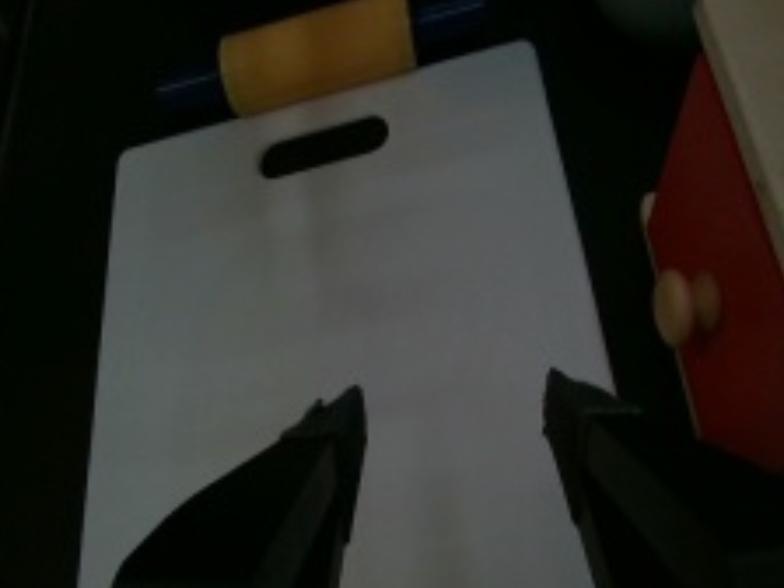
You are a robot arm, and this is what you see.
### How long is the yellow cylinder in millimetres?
Roughly 106mm.

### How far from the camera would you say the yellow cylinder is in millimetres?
Approximately 308mm.

